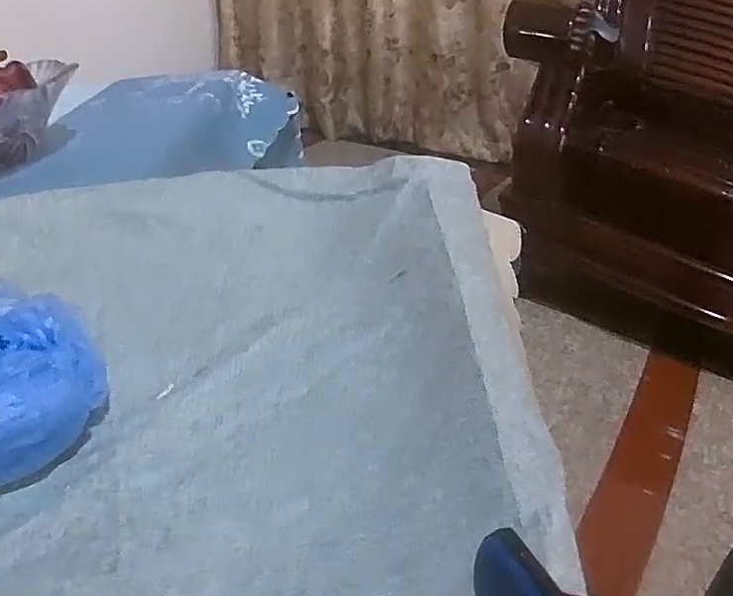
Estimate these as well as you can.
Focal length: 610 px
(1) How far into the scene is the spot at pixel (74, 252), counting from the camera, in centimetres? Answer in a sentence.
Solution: From where the picture was taken, the spot at pixel (74, 252) is about 34.5 centimetres away.
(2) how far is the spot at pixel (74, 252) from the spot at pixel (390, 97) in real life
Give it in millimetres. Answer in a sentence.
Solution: The real-world distance between the spot at pixel (390, 97) and the spot at pixel (74, 252) is approximately 1969 millimetres.
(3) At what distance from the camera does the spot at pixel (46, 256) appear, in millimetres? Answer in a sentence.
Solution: The depth of the spot at pixel (46, 256) is 344 millimetres.
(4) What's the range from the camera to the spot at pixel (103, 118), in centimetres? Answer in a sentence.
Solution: In this image, the depth of the spot at pixel (103, 118) is roughly 70.7 centimetres.
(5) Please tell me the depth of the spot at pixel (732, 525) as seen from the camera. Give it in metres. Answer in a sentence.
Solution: From where the picture was taken, the spot at pixel (732, 525) is about 0.776 metres away.
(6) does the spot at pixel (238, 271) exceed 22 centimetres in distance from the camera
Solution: Yes
